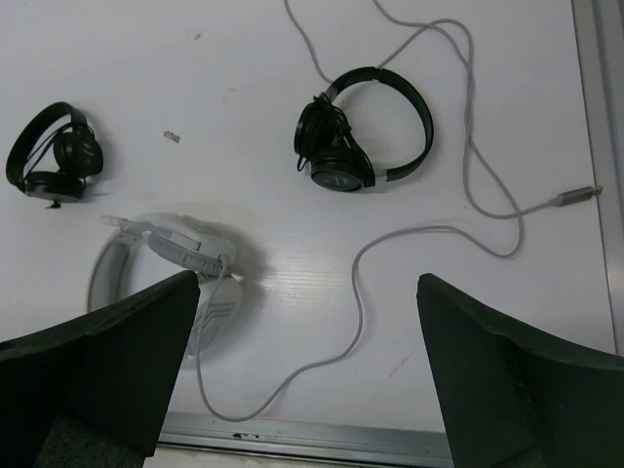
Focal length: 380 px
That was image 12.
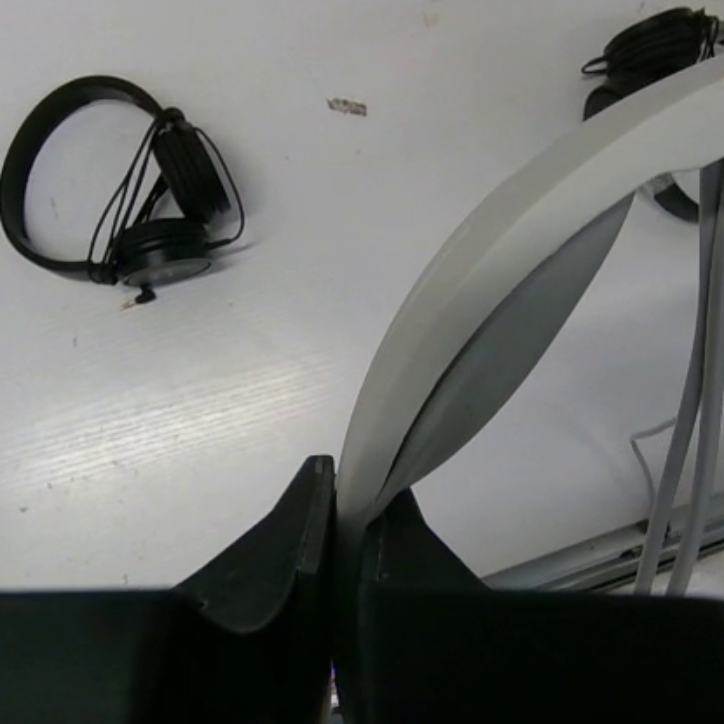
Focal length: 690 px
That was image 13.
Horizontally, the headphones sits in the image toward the left.
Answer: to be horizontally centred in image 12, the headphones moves right.
